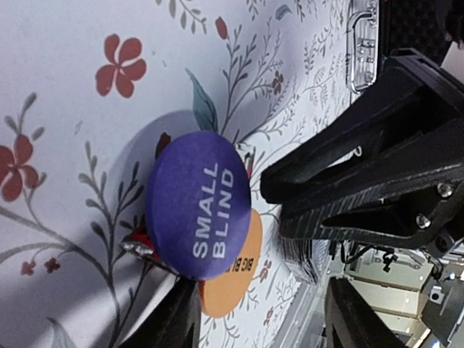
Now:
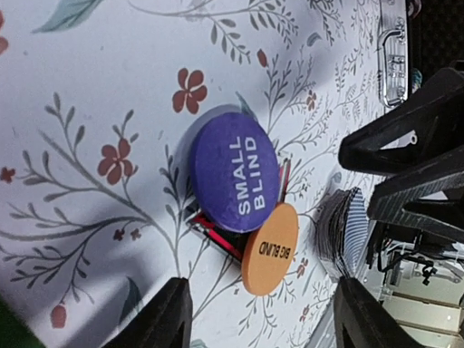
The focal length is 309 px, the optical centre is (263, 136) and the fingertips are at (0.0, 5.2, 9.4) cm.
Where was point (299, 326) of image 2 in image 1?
[263, 330]
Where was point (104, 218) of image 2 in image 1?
[4, 249]
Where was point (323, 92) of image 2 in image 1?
[291, 74]
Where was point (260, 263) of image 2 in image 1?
[220, 283]
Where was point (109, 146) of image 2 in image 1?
[1, 147]
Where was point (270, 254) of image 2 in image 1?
[230, 270]
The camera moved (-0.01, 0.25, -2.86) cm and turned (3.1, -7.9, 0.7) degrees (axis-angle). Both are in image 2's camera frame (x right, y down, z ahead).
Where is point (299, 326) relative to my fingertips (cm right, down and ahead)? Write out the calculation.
In image 1: (263, 330)
Lens distortion: significant, but it mostly cancels in the depth
With the camera's turn undone = (263, 330) rotated by (-3.1, 7.9, -0.7) degrees = (309, 356)
Parallax in y = 356 − 326 = 30 px
Pixels from centre = 356 − 136 = 220 px
Depth = (focal length × move down − pixels from centre × move ahead) / parallax = (309 × 0.25 − 220 × (-2.86)) / 30 = (77.25 − (-629.2)) / 30 = 706.45 / 30 = 23.5 cm
Right of the camera ≈ 3.2 cm
Down from the camera ≈ 16.7 cm
Offset = (right, down, depth) − fingertips = (3.2, 16.7, 23.5) − (0.0, 5.2, 9.4) = (3.2, 11.5, 14.1) cm
Would the fingertips close on that exact spot? no
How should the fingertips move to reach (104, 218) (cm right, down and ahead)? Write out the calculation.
In image 1: (4, 249)
Lens distortion: too large to triangulate
Depth by eye ≈ 7.9 cm
Right of the camera ≈ -4.5 cm
Down from the camera ≈ 2.4 cm
Offset = (right, down, depth) − fingertips = (-4.5, 2.4, 7.9) − (0.0, 5.2, 9.4) = (-4.5, -2.8, -1.5) cm
Would the fingertips close on that exact spot? no
